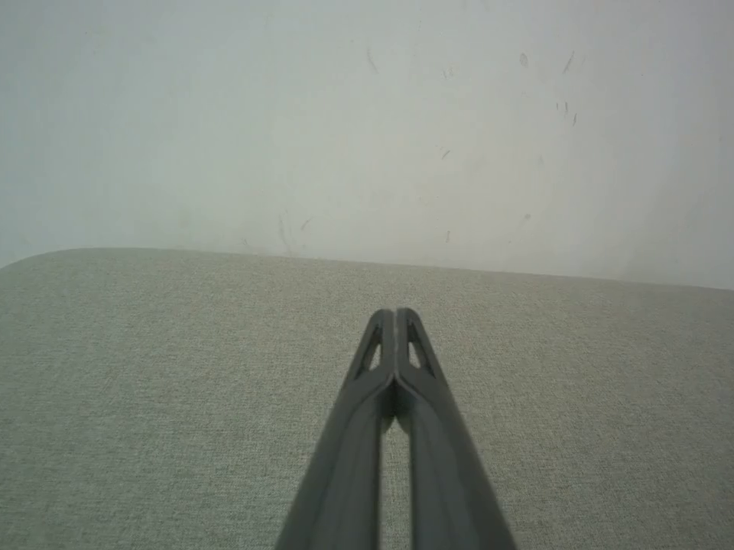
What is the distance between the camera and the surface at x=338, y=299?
approx. 37.3cm
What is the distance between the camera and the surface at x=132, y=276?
approx. 41.1cm
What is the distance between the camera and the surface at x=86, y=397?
approx. 25.8cm
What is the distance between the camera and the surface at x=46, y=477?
approx. 21.4cm
